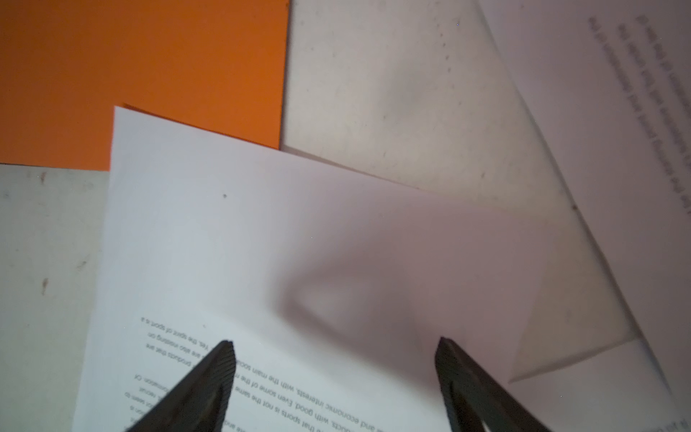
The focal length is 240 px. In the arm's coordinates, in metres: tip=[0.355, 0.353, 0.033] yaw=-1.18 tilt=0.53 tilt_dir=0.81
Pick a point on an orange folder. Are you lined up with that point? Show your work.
Orange folder: at (188, 60)
Spot straight below the gripper: (339, 334)
Error right in the picture: about -0.074 m
Error up in the picture: about 0.122 m
Picture right, in the arm's axes = (cos(yaw), sin(yaw)) = (cos(-1.18), sin(-1.18)) = (0.381, -0.925)
Picture up, in the arm's axes = (-sin(yaw), cos(yaw)) = (0.925, 0.381)
Move = error right * picture right + error up * picture up = -0.074 * (0.381, -0.925) + 0.122 * (0.925, 0.381) = (0.085, 0.115) m
New position = tip + move = (0.355, 0.353) + (0.085, 0.115) = (0.440, 0.468) m
Distance to move = sqrt(0.085^2 + 0.115^2) = 0.143 m
Lined up (within 0.02 m)? 0.143 >= 0.02, so no
